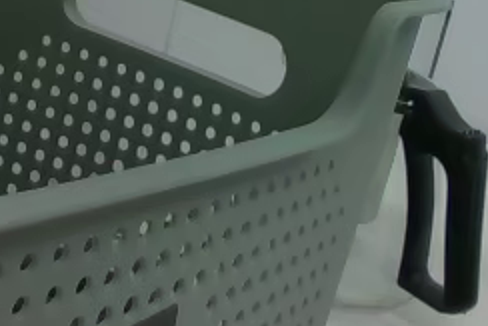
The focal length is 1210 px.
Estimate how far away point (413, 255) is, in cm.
62.5
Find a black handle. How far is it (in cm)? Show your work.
Position in the image: (437, 133)
Endpoints: (441, 310), (444, 92)
Span in the image = sqrt((444 - 441)^2 + (310 - 92)^2) = 218 px
Physical span ≈ 10.9 cm
Distance = focal length * physical span / span in the image = 1210 * 10.9 / 218 = 60.5 cm
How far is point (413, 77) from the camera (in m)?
0.629
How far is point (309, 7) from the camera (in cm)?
46.4
